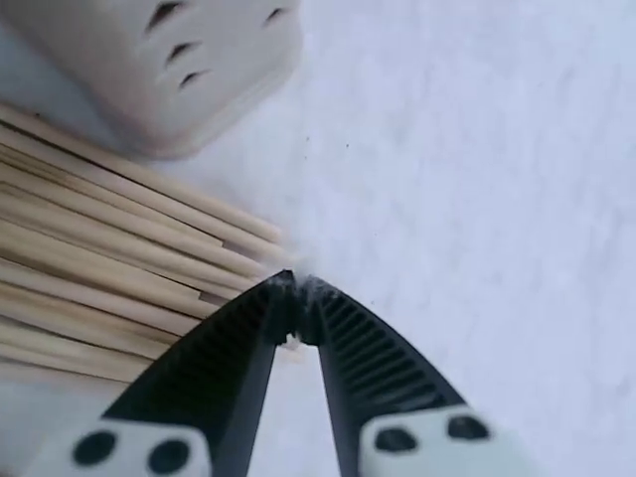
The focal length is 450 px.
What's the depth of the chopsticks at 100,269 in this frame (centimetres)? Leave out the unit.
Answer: 14.5
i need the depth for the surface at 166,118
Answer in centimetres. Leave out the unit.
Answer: 12.4
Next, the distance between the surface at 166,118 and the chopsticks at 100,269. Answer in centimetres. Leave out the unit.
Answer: 5.6
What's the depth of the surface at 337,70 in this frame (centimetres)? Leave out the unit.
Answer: 16.6
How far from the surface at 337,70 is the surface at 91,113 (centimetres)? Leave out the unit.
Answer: 8.7
